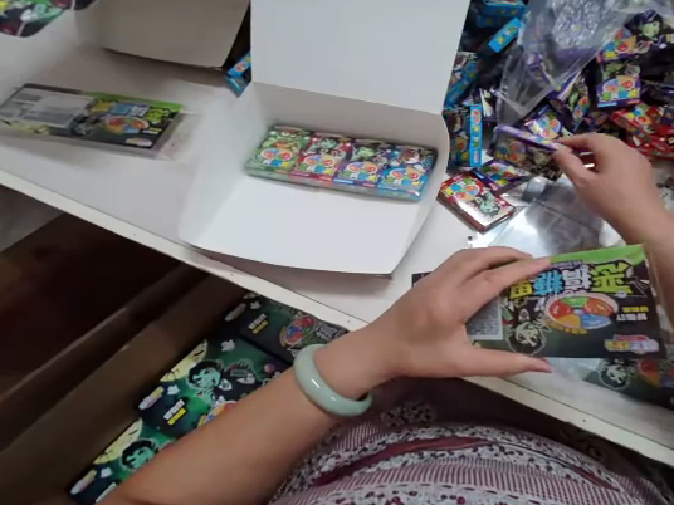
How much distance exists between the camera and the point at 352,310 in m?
0.38

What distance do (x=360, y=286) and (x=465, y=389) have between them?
0.660 feet

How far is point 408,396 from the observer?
43.6 cm

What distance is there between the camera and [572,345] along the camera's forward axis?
219 mm

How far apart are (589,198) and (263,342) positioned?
0.62 m

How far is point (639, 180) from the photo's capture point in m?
0.26

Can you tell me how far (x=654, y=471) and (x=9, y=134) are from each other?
2.579ft

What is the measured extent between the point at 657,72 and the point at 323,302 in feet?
1.57

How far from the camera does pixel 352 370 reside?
0.925ft

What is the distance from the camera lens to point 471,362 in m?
0.25

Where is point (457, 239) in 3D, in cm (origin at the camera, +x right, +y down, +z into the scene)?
(12.0, -1.6, 39.1)

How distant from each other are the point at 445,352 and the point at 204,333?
61.7cm

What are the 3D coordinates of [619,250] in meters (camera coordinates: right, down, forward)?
(0.167, 0.001, 0.209)

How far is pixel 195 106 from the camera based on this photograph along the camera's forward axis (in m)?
0.52

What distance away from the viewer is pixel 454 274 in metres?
0.25

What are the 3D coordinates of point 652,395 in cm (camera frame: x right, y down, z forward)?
(26.6, 16.5, 30.4)

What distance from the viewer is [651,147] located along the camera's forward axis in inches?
14.20
